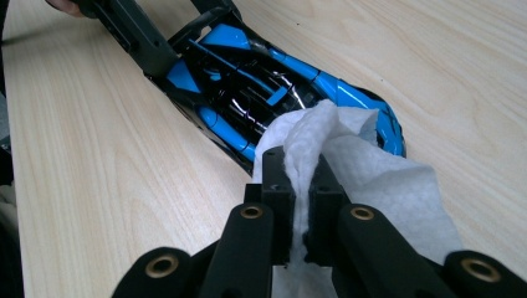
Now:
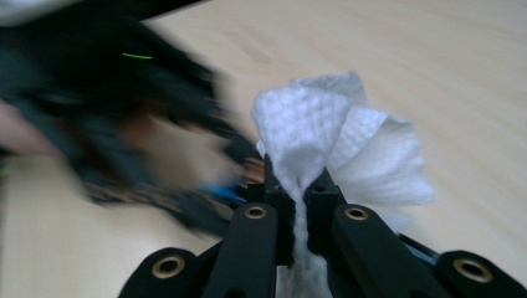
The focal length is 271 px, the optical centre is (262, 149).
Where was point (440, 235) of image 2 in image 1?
[425, 65]
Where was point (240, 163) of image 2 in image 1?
moved
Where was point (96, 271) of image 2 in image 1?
[98, 128]
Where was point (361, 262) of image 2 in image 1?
on the gripper
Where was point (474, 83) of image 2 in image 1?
out of view
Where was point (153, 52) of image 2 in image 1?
out of view
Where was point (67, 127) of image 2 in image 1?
out of view
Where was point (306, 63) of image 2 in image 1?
out of view
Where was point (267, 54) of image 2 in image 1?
out of view
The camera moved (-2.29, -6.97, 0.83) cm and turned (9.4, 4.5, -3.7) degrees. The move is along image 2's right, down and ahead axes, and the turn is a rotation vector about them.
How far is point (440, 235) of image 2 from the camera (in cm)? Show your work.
In image 1: (425, 65)
Lens distortion: small
Corrected for the turn = (425, 65) rotated by (-9.4, -4.5, 3.7) degrees = (396, 123)
Parallax in y = 123 - 235 = -112 px
Pixels from centre = 123 - 149 = -26 px
Depth = (focal length * move down - pixels from centre * move ahead) / parallax = (271 * (-6.97) - (-26) * 0.83) / (-112) = (-1888.87 - (-21.58)) / (-112) = -1867.29 / (-112) = 16.7 cm
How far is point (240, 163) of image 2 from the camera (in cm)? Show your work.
In image 1: it moved, so can't triangulate
Depth ~ 13.4 cm
